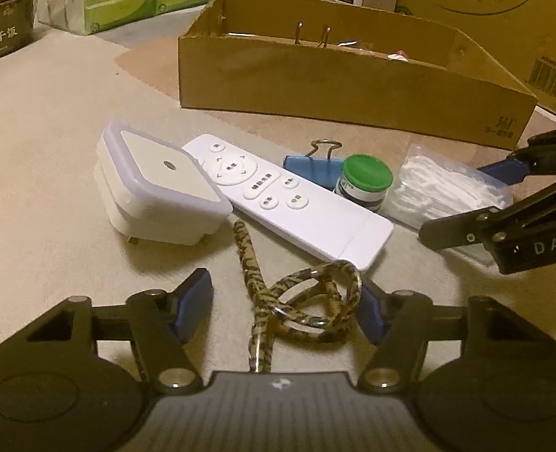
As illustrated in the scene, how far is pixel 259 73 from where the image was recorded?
0.846 ft

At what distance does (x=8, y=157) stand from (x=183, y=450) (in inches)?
10.93

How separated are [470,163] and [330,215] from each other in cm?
17.6

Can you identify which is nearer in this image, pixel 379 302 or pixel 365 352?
pixel 379 302

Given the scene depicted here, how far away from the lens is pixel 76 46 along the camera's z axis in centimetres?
38.0

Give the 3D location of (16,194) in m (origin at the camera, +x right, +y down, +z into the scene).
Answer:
(-0.181, -0.017, 0.193)

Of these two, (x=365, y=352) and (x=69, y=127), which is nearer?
(x=365, y=352)

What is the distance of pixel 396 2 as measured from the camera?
1.529ft

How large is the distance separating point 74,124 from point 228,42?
0.147 metres

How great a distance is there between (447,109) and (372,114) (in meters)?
0.071

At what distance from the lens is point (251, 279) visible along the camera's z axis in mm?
158

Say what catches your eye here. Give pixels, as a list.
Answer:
- patterned cord (304, 308)

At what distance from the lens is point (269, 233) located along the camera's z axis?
0.653ft

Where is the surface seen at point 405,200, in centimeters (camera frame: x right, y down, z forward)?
(7.8, -1.5, 20.5)

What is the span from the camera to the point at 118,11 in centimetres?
42.1

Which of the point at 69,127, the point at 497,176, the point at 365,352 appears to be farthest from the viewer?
the point at 69,127

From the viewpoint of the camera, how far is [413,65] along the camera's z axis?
24.5cm

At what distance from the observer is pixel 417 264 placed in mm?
196
